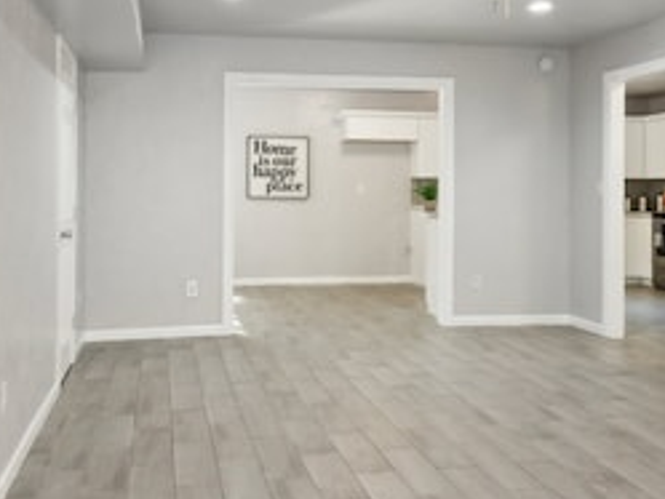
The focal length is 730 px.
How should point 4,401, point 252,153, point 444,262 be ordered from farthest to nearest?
1. point 252,153
2. point 444,262
3. point 4,401

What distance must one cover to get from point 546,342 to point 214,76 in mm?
3290

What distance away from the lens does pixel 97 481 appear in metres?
3.09

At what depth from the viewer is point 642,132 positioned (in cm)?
899

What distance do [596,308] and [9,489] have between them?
4750 mm

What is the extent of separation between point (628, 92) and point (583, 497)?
7.04 metres

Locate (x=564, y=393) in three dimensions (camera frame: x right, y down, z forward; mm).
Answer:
(1326, 793, 4488)

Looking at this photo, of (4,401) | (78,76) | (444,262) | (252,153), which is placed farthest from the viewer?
(252,153)

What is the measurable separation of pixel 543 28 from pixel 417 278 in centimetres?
403

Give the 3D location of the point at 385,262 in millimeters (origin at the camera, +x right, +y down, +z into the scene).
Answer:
(611, 102, 8889)

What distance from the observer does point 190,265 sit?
5.77 metres

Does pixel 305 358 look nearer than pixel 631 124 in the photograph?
Yes

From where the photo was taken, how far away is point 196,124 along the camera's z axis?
5651 mm

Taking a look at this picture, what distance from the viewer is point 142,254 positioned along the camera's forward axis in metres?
5.66

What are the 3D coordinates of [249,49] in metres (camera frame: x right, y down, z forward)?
(-0.68, -1.64, 5.68)

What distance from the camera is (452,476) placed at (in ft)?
10.6

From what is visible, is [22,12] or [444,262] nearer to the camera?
[22,12]

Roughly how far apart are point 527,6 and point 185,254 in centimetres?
314

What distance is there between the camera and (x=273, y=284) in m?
8.49

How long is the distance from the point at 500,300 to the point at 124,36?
3.90m

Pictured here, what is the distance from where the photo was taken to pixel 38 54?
3.45m

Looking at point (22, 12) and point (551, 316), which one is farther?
point (551, 316)

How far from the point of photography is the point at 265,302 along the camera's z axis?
7.33 metres
